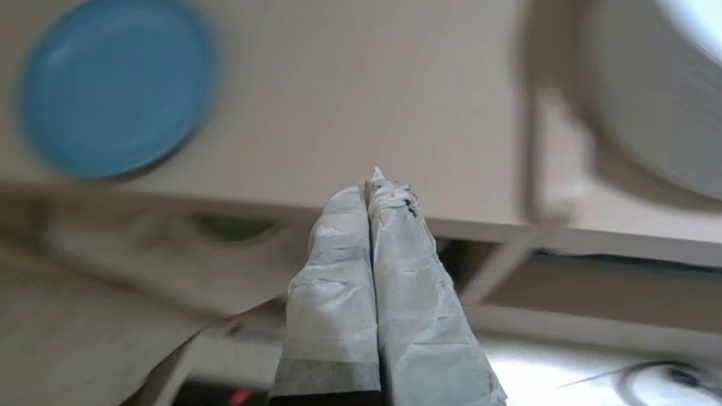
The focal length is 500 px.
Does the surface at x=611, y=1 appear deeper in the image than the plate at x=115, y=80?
No

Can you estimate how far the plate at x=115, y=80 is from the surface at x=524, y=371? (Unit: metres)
Roughly 1.022 metres.

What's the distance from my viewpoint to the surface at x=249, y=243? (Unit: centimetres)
The surface at x=249, y=243 sits about 82.6 centimetres away.

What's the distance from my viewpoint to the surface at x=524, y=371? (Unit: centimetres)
About 112.5 centimetres.

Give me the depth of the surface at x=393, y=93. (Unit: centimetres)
Roughly 43.0 centimetres from the viewpoint.

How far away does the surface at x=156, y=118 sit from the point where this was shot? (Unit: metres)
Close to 0.443 metres.

